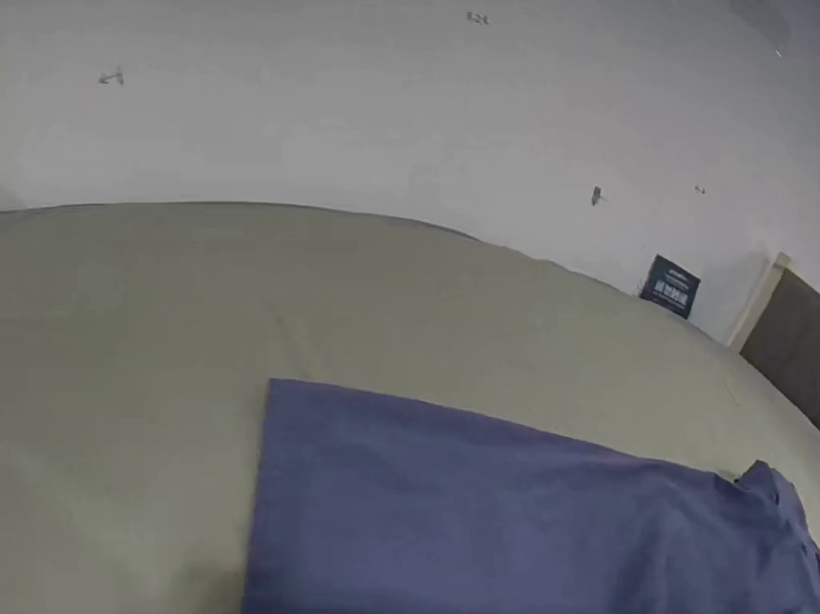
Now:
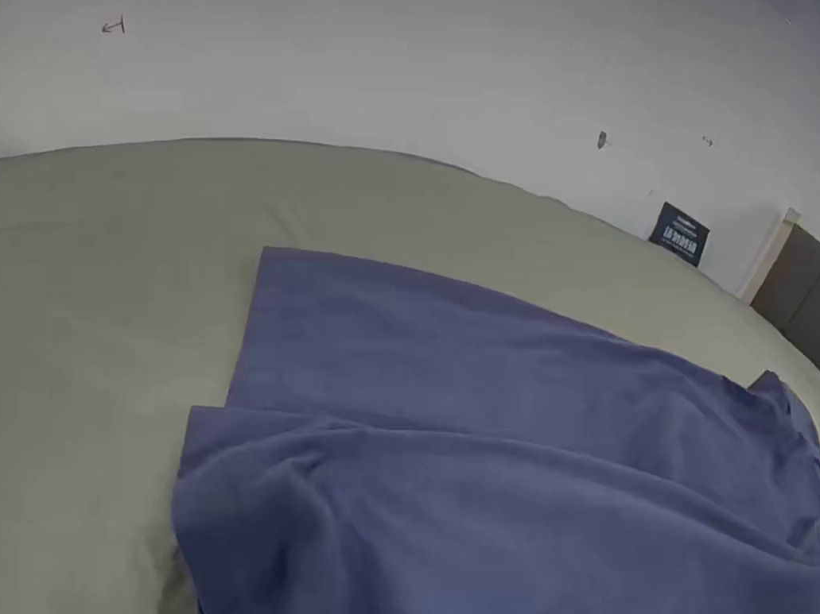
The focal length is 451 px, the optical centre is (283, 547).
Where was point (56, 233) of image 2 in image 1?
[60, 335]
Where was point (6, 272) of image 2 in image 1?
[11, 384]
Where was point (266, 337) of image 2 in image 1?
[273, 497]
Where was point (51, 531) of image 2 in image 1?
out of view
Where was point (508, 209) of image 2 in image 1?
[505, 286]
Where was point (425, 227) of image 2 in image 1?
[425, 327]
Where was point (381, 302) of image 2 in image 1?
[384, 447]
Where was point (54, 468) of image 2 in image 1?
out of view
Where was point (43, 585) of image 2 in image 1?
out of view
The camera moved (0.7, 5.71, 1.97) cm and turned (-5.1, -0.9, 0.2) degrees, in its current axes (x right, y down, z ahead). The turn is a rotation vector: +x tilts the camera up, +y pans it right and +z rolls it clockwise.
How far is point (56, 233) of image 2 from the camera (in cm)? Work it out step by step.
Same point in image 1: (60, 335)
Lens distortion: too large to triangulate
Depth: about 28.4 cm
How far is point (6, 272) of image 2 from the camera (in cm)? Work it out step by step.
Same point in image 1: (11, 384)
Lens distortion: too large to triangulate
Depth: about 24.6 cm
